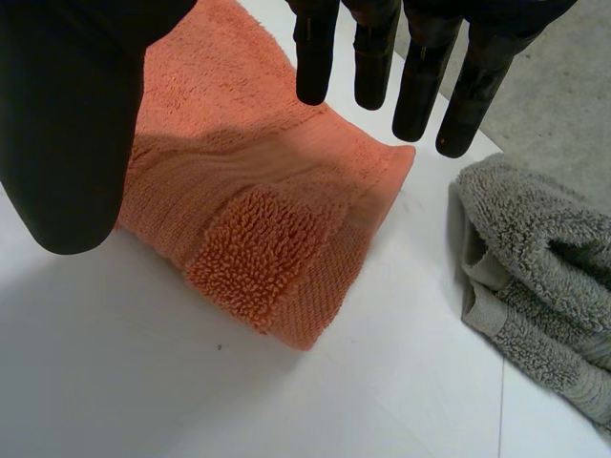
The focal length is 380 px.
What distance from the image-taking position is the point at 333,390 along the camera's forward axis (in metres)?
0.138

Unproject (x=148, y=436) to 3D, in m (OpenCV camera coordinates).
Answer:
(-0.041, 0.056, 0.098)

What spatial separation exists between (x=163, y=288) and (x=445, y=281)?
168 mm

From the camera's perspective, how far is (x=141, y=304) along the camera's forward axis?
0.389 feet

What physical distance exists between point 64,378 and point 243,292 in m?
0.051

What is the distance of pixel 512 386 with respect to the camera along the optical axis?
19.8 centimetres

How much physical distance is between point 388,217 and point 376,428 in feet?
0.429

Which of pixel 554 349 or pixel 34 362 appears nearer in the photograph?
pixel 34 362

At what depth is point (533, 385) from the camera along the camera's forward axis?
0.208 meters

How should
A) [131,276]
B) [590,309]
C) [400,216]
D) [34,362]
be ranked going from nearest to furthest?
[34,362] < [131,276] < [590,309] < [400,216]

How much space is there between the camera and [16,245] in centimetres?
10.9

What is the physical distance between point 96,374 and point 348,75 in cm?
34.3

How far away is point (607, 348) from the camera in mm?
201

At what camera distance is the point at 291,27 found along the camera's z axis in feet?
1.186

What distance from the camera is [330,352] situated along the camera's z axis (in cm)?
14.9

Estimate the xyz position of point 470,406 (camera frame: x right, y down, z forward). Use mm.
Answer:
(78, 84, 172)

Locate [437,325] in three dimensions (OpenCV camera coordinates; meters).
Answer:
(0.071, 0.052, 0.196)

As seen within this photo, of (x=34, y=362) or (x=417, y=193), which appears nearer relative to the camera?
(x=34, y=362)

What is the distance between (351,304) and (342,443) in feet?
0.195

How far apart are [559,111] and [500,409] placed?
50.2cm

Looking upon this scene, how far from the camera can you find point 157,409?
0.103 meters

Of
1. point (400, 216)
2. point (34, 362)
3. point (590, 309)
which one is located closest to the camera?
point (34, 362)

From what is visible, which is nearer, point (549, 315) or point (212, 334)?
point (212, 334)
